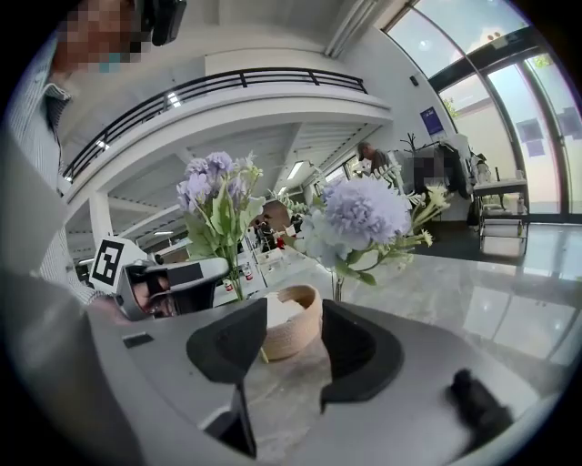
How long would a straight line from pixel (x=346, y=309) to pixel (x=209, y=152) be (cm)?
298.3 centimeters
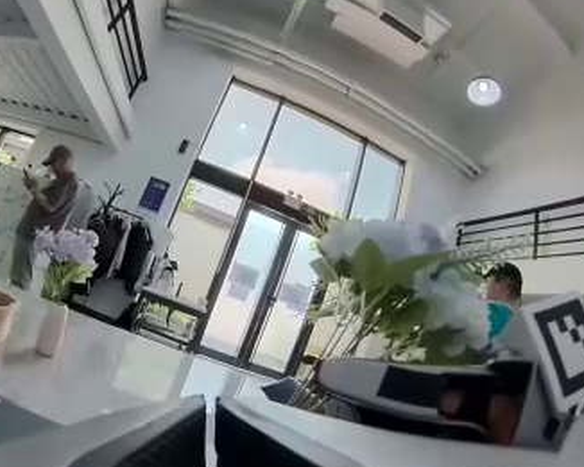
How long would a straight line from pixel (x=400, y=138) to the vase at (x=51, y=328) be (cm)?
576.2 centimeters
